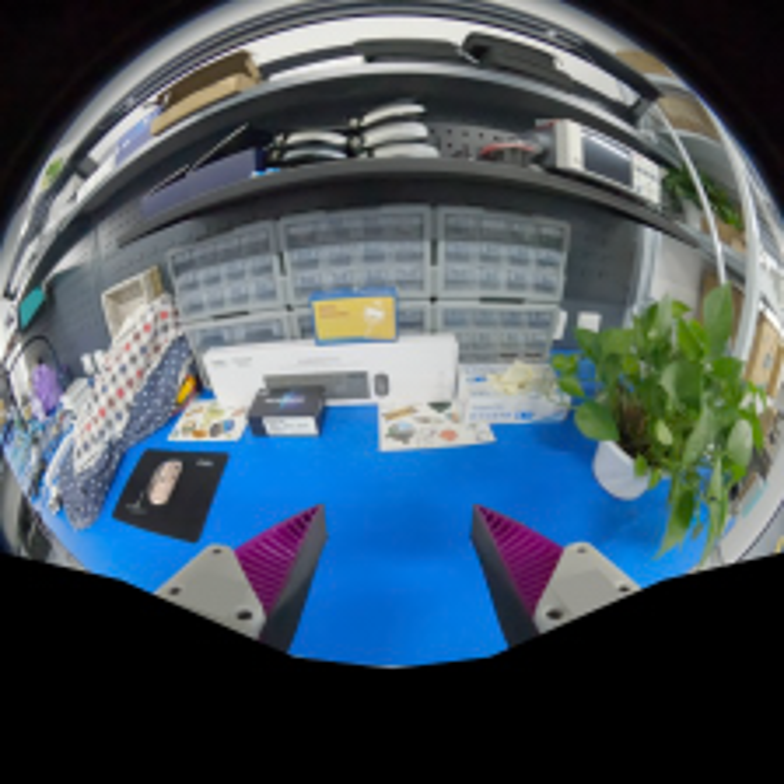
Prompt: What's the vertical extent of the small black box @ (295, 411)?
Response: approx. 5.6 centimeters

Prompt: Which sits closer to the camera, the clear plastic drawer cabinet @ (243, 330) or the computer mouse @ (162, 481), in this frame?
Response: the computer mouse

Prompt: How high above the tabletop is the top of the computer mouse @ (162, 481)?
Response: approx. 2.1 centimeters

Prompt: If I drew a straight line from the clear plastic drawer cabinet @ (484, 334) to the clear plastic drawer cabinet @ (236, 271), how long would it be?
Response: approx. 54.3 centimeters

